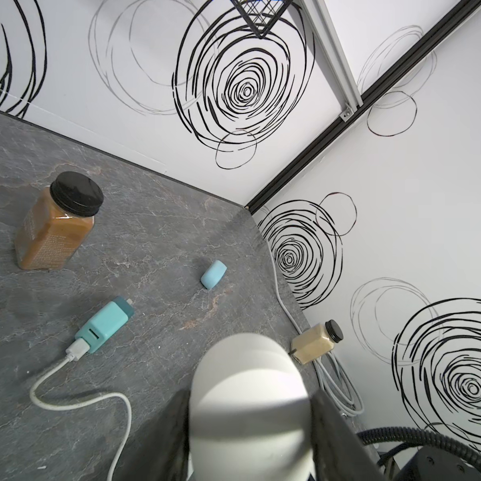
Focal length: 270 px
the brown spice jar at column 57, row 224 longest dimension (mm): 110
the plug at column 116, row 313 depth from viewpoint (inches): 11.1
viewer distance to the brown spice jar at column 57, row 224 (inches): 9.9
